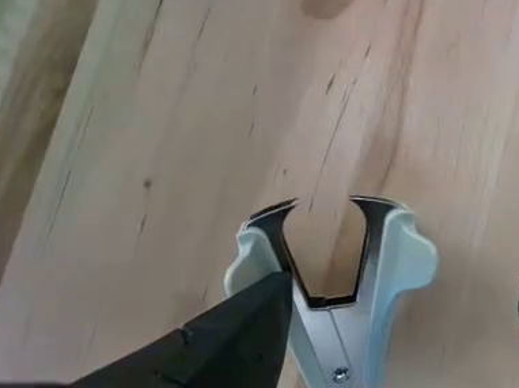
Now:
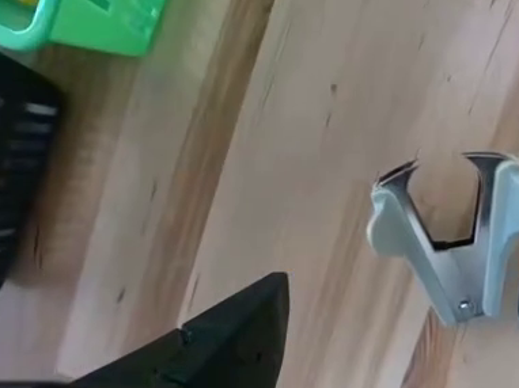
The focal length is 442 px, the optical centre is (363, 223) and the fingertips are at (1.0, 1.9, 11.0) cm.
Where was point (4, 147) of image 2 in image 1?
out of view
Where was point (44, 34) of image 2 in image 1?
out of view
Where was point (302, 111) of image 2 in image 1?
[109, 211]
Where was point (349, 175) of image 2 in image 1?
[173, 287]
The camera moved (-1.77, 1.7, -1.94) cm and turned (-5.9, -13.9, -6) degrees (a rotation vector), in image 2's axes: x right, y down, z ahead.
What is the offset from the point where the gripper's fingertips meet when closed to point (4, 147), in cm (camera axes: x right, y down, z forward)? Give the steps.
Same point in image 1: out of view, so can't triangulate
Depth ≈ 14.6 cm
Right of the camera ≈ -12.0 cm
Down from the camera ≈ -2.6 cm
Offset = (right, down, depth) − fingertips = (-12.0, -2.6, 14.6) − (1.0, 1.9, 11.0) = (-13.0, -4.5, 3.6) cm
Between the fingers? no
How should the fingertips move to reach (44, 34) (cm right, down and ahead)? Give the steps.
Same point in image 1: out of view, so can't triangulate
Depth ≈ 10.9 cm
Right of the camera = (x − centre x) × depth ÷ focal length = (44 − 363) × 10.9 ÷ 442 = -7.9 cm
Down from the camera = (y − centre y) × depth ÷ focal length = (34 − 223) × 10.9 ÷ 442 = -4.7 cm
Offset = (right, down, depth) − fingertips = (-7.9, -4.7, 10.9) − (1.0, 1.9, 11.0) = (-8.9, -6.6, -0.1) cm
Between the fingers? no
